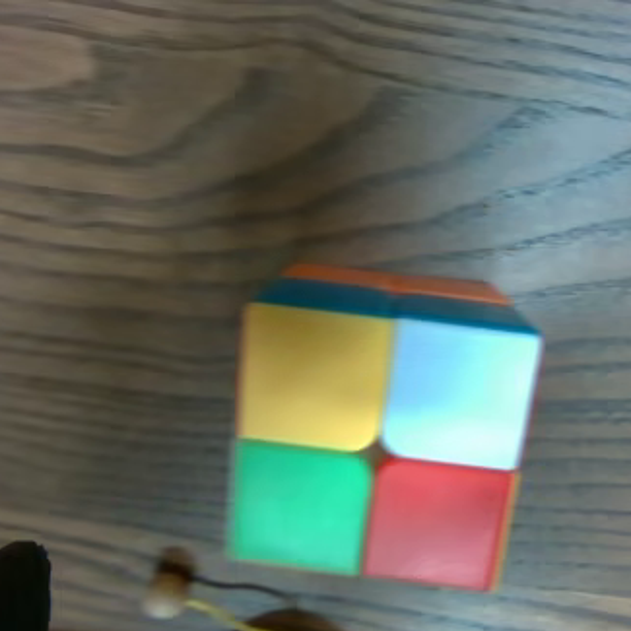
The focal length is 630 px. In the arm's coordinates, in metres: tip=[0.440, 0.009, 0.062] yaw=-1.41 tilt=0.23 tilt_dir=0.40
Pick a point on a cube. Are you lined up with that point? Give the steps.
Cube: at (391, 358)
Where the gripper would land: (362, 518)
Error right in the picture ~ 0.004 m
Error up in the picture ~ 0.029 m
Picture right, in the arm's axes = (cos(yaw), sin(yaw)) = (cos(-1.41), sin(-1.41)) = (0.160, -0.987)
Picture up, in the arm's axes = (-sin(yaw), cos(yaw)) = (0.987, 0.160)
Move = error right * picture right + error up * picture up = 0.004 * (0.160, -0.987) + 0.029 * (0.987, 0.160) = (0.029, 0.001) m
New position = tip + move = (0.440, 0.009) + (0.029, 0.001) = (0.469, 0.010) m
Length of the move = sqrt(0.029**2 + 0.001**2) = 0.029 m
Lined up (within 0.02 m)? 0.029 >= 0.02, so no
